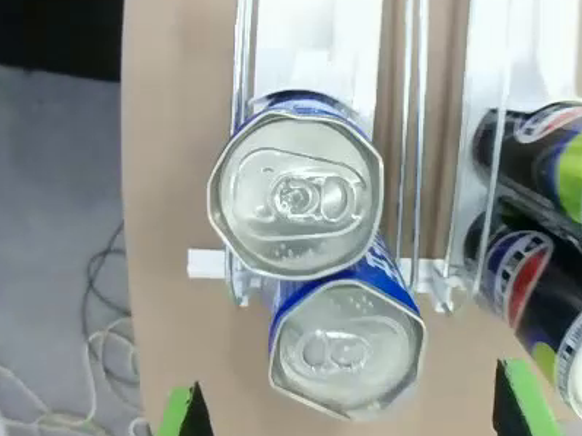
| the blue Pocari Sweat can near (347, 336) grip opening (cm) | 5.0 |
